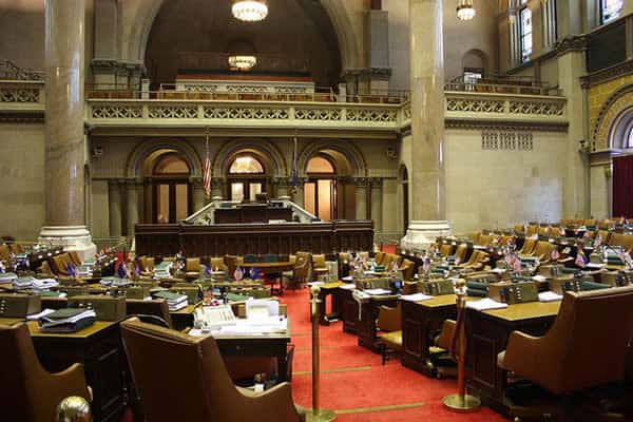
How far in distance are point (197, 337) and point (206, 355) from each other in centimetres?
11

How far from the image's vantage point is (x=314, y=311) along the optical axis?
4.26 meters

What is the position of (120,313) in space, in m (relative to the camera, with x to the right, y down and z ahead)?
(-1.52, 0.80, 4.09)

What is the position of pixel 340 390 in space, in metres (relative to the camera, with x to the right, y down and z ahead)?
(0.23, 1.76, 5.14)

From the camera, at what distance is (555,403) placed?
4.37 metres

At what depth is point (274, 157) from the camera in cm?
1970

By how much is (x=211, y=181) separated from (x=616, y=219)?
525 inches

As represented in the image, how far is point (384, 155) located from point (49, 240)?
12.4 m

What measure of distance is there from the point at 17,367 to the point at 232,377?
190cm

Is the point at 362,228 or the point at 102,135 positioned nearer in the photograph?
the point at 362,228

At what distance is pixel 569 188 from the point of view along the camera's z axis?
750 inches

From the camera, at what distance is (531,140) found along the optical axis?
18.7m

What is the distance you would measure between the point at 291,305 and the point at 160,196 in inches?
550

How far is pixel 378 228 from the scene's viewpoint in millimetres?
20469

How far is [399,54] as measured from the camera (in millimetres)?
23828

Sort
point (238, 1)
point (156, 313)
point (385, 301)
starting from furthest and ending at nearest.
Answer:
1. point (238, 1)
2. point (385, 301)
3. point (156, 313)

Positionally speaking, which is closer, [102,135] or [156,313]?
[156,313]

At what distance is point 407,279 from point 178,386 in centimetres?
735

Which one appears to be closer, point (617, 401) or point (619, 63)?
point (617, 401)

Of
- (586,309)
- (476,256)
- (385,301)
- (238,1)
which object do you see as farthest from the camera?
(238,1)

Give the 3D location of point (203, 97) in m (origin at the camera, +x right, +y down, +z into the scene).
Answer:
(-4.22, -4.22, 19.59)

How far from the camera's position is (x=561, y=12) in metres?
19.8

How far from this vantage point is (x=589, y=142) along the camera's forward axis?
18.7 metres
